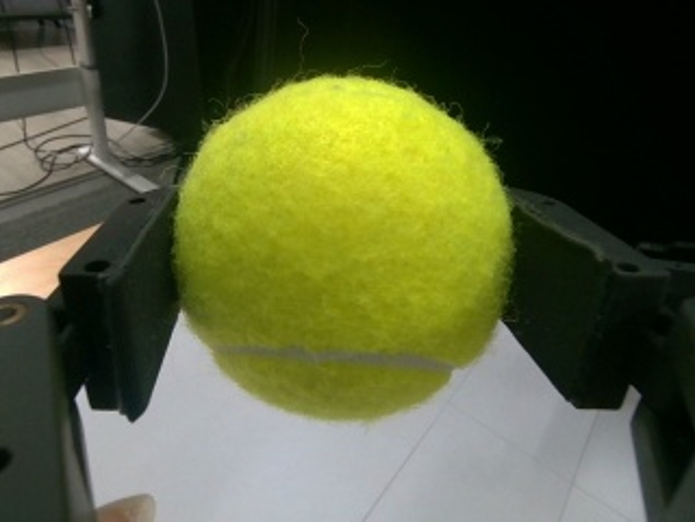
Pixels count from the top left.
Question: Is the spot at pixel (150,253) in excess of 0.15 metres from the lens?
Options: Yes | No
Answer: No

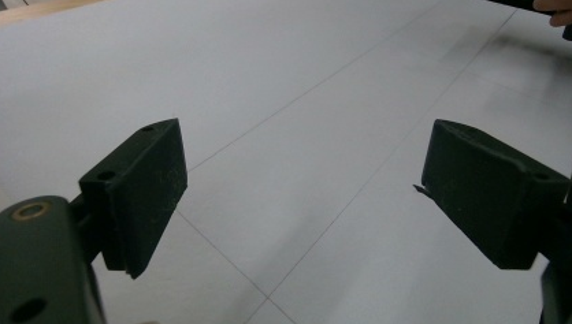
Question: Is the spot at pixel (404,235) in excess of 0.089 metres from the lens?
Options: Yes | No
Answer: Yes

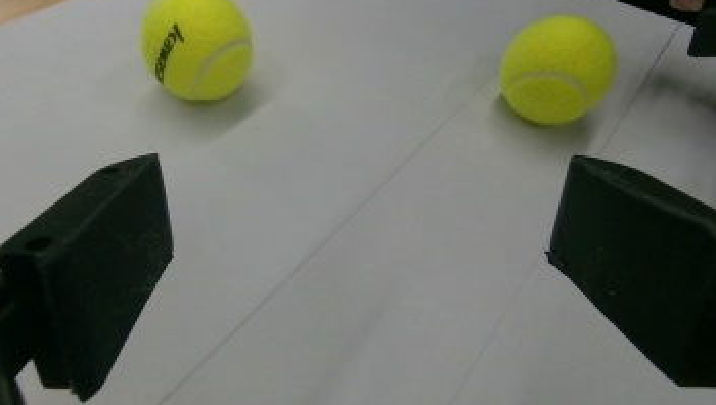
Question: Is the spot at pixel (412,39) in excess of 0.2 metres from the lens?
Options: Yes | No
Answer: Yes

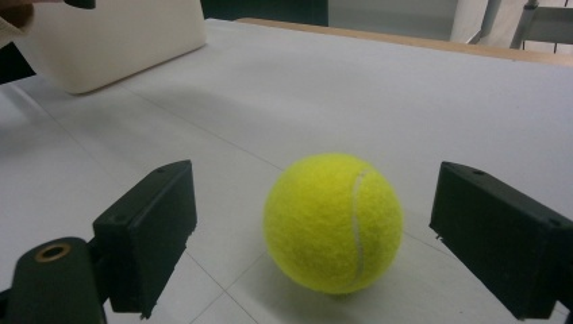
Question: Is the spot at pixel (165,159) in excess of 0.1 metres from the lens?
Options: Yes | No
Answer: Yes

